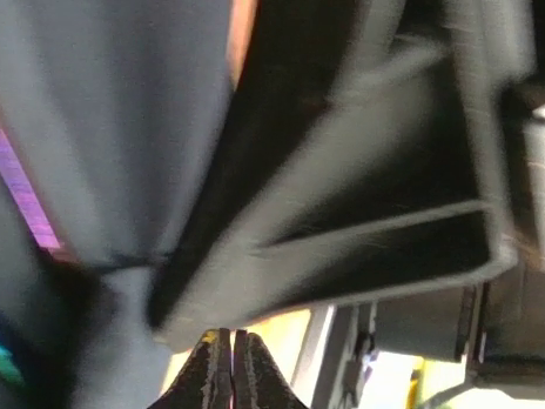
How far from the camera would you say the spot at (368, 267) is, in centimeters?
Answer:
It's roughly 17.8 cm from the lens.
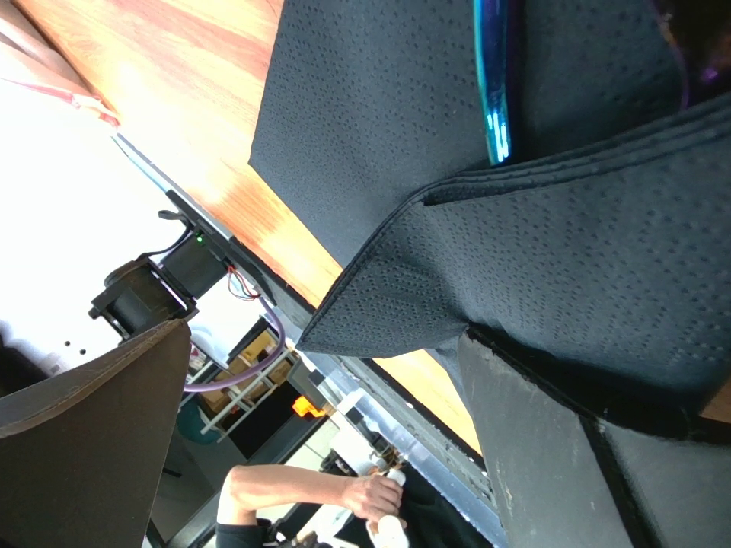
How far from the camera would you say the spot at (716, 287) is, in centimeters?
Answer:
It's roughly 7.0 cm from the lens.
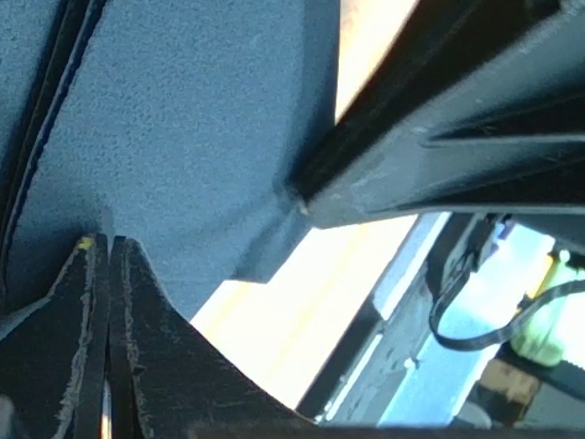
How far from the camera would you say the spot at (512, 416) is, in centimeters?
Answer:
It's roughly 438.0 cm from the lens.
